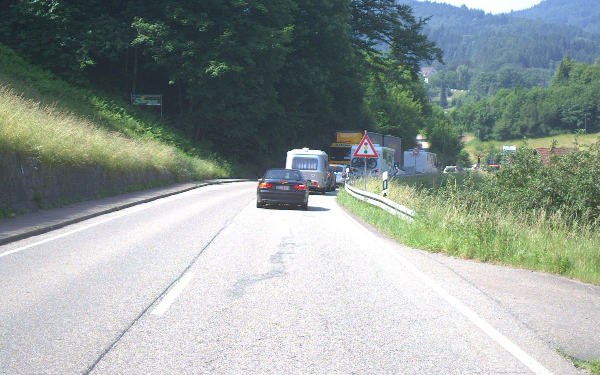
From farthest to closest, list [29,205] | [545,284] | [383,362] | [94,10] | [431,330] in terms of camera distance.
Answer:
[94,10] > [29,205] > [545,284] > [431,330] > [383,362]

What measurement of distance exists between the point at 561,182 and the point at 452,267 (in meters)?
12.3

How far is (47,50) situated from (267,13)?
1530 centimetres

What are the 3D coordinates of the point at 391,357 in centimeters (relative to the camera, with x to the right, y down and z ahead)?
(74, 138, 851)

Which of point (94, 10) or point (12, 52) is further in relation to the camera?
point (94, 10)

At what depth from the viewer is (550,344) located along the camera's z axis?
30.4 ft

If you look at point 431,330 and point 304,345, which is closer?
point 304,345

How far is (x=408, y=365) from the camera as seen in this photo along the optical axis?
8.16 metres

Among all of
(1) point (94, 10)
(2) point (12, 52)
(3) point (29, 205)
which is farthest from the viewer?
(1) point (94, 10)

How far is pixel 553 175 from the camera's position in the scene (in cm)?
2867

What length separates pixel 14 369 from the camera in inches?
303

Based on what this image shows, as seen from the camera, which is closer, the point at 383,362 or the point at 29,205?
the point at 383,362

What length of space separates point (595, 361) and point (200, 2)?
2484 inches

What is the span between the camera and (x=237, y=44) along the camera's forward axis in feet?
228

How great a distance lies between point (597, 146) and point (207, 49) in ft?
144

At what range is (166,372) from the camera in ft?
25.2

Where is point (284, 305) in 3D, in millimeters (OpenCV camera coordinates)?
(-141, 1293, 11478)

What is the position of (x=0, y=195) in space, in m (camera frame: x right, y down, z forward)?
(-6.77, 0.27, 24.38)

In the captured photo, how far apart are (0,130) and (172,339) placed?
16961 mm

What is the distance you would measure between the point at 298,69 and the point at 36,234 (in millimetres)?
59592

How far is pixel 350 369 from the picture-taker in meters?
7.99

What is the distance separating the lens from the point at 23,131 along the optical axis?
87.9ft

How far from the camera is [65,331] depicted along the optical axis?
9376 mm
